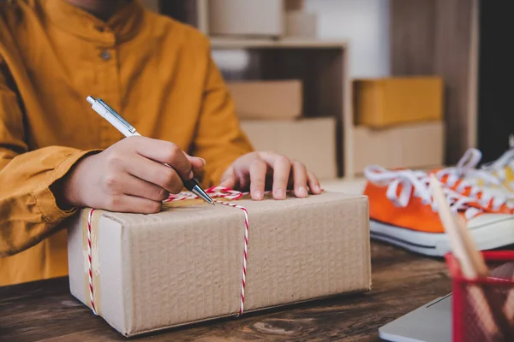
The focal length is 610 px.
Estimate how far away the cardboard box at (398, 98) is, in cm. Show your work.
Opposite edges: (353, 103), (443, 100)
True size ≈ 38.8 cm
Size in the image = sqrt((443 - 353)^2 + (103 - 100)^2) = 90 px
Distance from the camera = focal length * true size / size in the image = 610 * 38.8 / 90 = 263.0 cm
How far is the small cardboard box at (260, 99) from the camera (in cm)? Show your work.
Opposite edges: (233, 101), (302, 99)
True size ≈ 26.8 cm
Size in the image = sqrt((302 - 233)^2 + (101 - 99)^2) = 69 px
Distance from the camera = focal length * true size / size in the image = 610 * 26.8 / 69 = 236.9 cm
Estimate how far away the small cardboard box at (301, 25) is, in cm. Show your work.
Opposite edges: (285, 24), (317, 24)
True size ≈ 13.4 cm
Size in the image = 317 - 285 = 32 px
Distance from the camera = focal length * true size / size in the image = 610 * 13.4 / 32 = 255.4 cm
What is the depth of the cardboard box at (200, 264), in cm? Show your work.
Opposite edges: (69, 278), (370, 242)
True size ≈ 30.3 cm
Size in the image = sqrt((370 - 69)^2 + (278 - 242)^2) = 303 px
Distance from the camera = focal length * true size / size in the image = 610 * 30.3 / 303 = 61.0 cm
